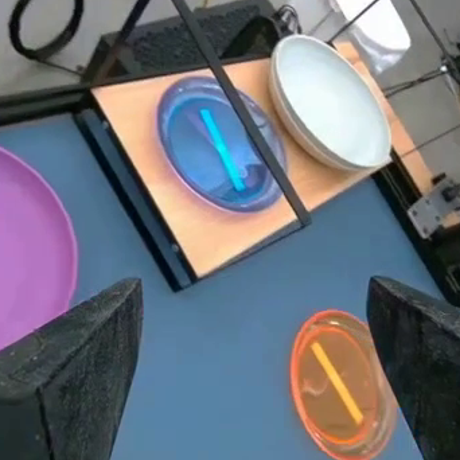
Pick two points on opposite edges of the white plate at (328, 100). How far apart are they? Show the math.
Actual size ≈ 18.8 cm
Edges: (283, 39), (368, 167)
Size in pixels = sqrt((368 - 283)^2 + (167 - 39)^2) = 154 px
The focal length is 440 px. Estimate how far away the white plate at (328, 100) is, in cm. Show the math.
Distance from the camera = focal length * actual size / size in pixels = 440 * 18.8 / 154 = 53.7 cm
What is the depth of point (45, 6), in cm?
144.7
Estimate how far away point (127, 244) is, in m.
0.410
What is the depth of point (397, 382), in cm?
9.2
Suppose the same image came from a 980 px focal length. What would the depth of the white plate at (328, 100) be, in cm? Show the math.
Distance from the camera = focal length * actual size / size in pixels = 980 * 18.8 / 154 = 119.6 cm
